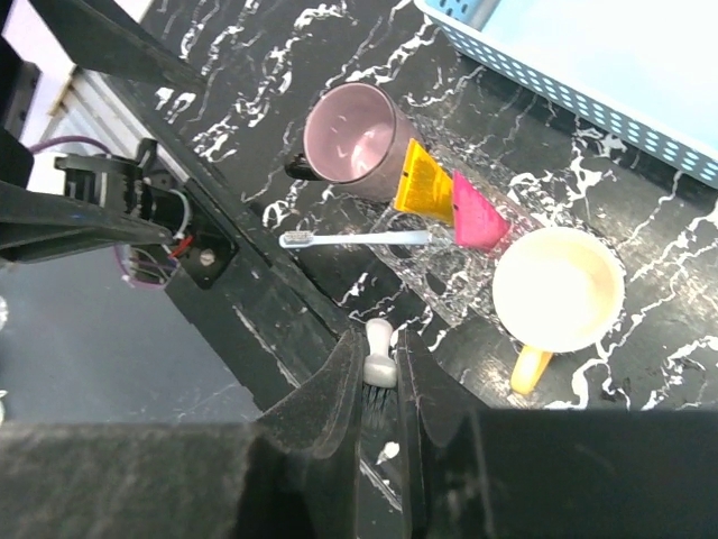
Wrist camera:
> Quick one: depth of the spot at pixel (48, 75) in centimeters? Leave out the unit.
72.5
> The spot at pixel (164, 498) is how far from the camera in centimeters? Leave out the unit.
3.1
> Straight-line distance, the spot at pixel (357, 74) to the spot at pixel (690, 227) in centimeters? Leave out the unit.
34.9
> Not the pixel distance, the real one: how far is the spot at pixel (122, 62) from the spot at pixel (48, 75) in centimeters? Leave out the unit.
57.0
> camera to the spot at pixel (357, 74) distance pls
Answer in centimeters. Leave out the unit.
51.7
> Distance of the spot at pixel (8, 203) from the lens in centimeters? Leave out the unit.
21.1
